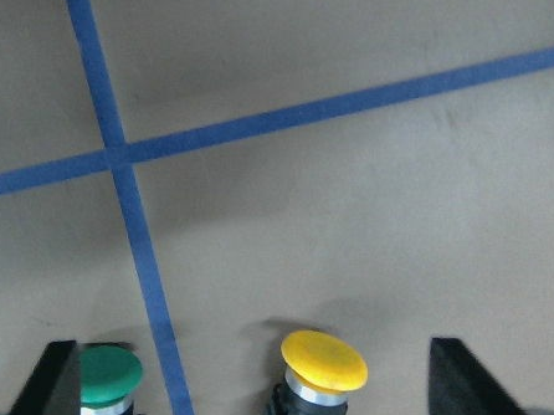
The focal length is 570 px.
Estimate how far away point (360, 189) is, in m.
0.27
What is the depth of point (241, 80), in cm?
26.0
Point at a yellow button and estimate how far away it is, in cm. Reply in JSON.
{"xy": [322, 359], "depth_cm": 25.9}
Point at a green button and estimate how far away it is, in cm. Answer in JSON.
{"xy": [112, 372], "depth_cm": 25.3}
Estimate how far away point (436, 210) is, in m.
0.28
